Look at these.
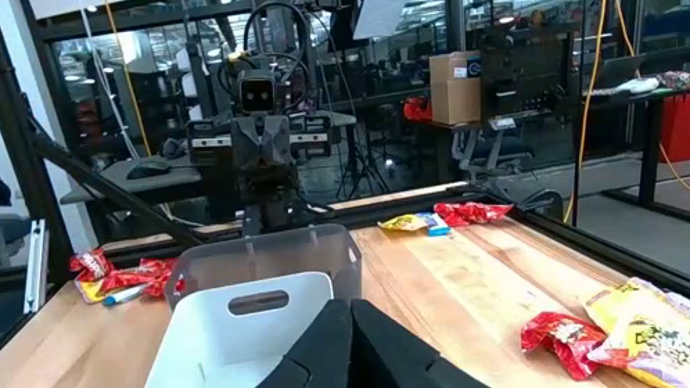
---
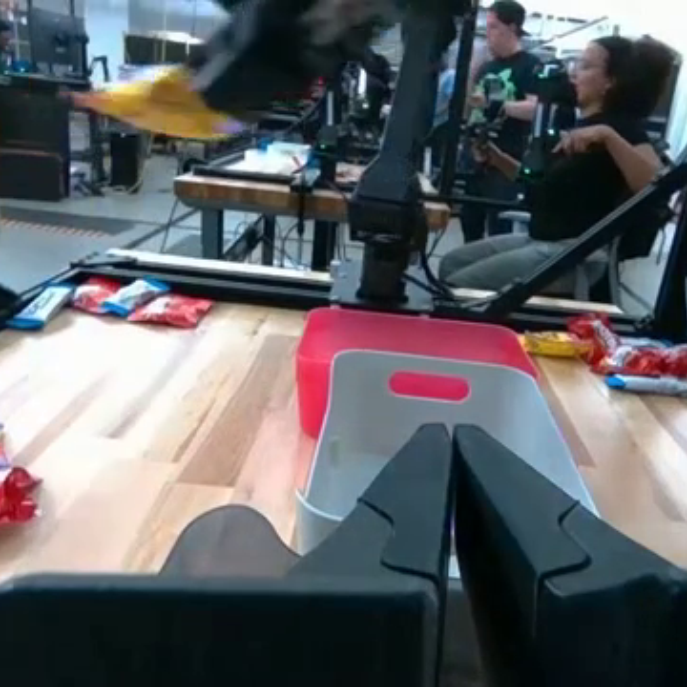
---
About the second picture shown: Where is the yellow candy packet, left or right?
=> left
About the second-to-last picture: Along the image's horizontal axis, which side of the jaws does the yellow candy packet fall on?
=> right
